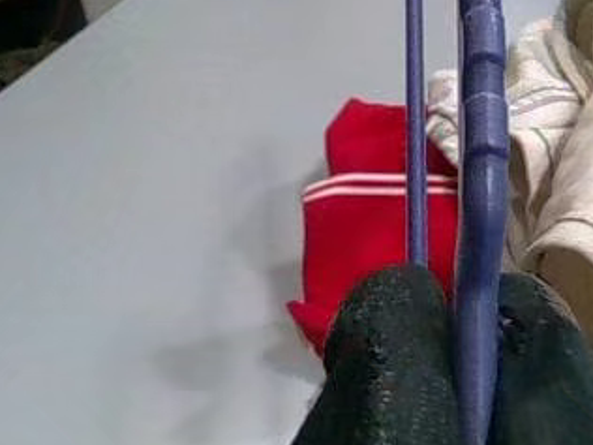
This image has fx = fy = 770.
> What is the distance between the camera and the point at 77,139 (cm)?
It's 51.4 centimeters away.
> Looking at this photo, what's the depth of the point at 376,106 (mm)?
About 389 millimeters from the camera.
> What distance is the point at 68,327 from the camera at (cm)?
Maybe 33.5 centimeters.
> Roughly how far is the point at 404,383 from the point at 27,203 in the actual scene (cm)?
They're about 41.1 centimeters apart.
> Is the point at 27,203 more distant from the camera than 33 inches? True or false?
False
